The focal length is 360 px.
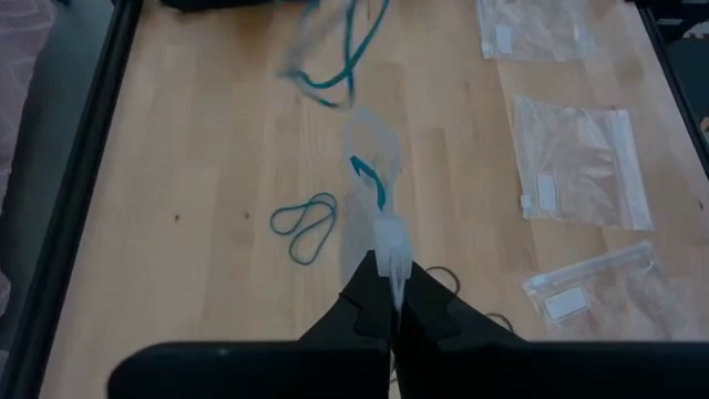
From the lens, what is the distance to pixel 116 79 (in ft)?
1.37

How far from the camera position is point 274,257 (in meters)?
0.36

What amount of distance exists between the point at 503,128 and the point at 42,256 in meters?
0.51

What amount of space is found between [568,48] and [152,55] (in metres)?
0.56

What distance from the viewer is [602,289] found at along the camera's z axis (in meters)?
0.38

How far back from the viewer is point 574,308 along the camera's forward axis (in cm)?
36.9

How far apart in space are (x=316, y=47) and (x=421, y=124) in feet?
0.57

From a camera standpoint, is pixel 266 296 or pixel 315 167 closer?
pixel 266 296

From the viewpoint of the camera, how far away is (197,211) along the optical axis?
0.37m

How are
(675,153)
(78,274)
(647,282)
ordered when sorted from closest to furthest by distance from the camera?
1. (78,274)
2. (647,282)
3. (675,153)

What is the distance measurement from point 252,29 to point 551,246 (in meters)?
0.45

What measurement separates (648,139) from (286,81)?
0.47 m

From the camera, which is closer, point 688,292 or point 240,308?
point 240,308

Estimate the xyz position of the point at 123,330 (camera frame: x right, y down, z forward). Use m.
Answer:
(-0.215, 0.118, 0.327)

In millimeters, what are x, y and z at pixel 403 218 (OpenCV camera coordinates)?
(51, 17, 390)

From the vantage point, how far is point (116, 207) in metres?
0.37

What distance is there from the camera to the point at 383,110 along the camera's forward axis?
43.8 cm

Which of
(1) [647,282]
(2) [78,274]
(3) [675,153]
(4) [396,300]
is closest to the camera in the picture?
(4) [396,300]

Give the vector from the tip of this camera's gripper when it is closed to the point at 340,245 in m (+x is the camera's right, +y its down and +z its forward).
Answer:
(-0.027, 0.025, 0.264)

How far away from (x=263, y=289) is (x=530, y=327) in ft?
0.88

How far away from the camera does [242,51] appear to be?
1.485 feet

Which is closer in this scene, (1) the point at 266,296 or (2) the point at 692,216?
(1) the point at 266,296

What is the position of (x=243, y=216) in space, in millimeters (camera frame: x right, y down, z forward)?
(-119, 14, 375)

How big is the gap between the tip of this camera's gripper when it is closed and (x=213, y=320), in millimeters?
285

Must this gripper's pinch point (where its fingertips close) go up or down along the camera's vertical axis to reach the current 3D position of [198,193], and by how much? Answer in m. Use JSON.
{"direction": "up", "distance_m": 0.029}

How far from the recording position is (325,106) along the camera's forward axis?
433 mm

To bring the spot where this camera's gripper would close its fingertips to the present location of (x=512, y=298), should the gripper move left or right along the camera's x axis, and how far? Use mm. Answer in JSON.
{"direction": "right", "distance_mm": 150}
